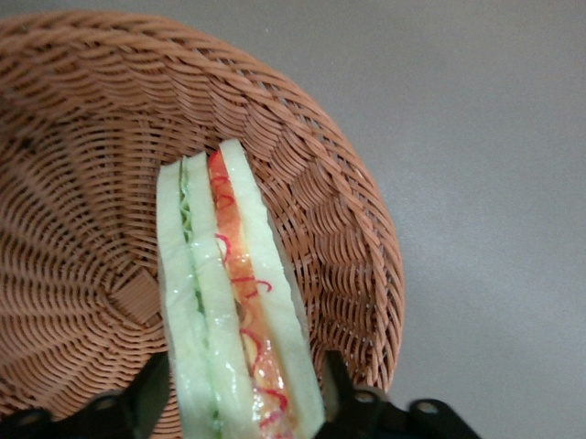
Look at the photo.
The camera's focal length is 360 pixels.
Depth estimate for the sandwich at (235,301), please.

I'd estimate 13.9 cm.

Depth estimate for the basket at (81,165), please.

I'd estimate 20.2 cm.

Depth estimate for the point at (274,289), please.

I'd estimate 14.2 cm.

Depth estimate for the point at (197,198), please.

I'd estimate 16.8 cm.

Depth estimate for the point at (52,193), please.

I'd estimate 20.4 cm.

Depth estimate for the point at (482,376), please.

I'd estimate 26.1 cm.

